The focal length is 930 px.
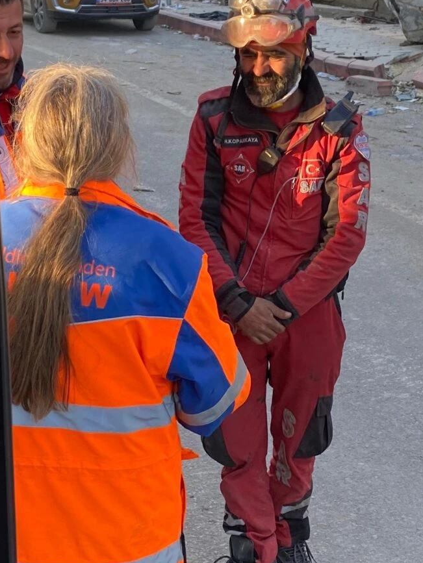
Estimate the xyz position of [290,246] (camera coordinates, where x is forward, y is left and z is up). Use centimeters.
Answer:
(289, -25, 11)

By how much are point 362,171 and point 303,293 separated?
42 cm

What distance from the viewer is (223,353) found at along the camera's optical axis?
6.76ft

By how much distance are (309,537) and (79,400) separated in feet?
5.46

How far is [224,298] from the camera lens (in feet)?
9.31

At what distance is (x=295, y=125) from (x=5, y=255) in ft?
3.92

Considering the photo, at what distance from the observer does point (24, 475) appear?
200cm

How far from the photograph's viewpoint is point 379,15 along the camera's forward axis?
1586 cm

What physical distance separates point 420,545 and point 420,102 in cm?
760

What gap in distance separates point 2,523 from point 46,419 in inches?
26.0

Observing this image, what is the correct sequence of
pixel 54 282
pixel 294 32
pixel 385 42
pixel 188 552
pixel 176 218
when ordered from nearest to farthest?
pixel 54 282 → pixel 294 32 → pixel 188 552 → pixel 176 218 → pixel 385 42

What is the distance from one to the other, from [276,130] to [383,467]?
1.65 meters

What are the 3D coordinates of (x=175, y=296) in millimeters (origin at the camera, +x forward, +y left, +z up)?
(1934, 75, -31)

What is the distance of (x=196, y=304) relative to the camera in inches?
77.4

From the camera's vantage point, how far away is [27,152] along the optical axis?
1959 millimetres

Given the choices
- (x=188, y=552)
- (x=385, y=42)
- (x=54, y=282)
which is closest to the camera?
(x=54, y=282)

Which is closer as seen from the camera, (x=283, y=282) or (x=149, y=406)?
(x=149, y=406)

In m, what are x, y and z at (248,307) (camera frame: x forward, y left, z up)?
(2.81, -0.11, -0.08)

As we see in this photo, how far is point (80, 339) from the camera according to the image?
192 centimetres

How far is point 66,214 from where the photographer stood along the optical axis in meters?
1.91

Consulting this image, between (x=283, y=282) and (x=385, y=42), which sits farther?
(x=385, y=42)

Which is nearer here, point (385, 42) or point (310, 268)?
point (310, 268)

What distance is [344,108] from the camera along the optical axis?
9.38ft
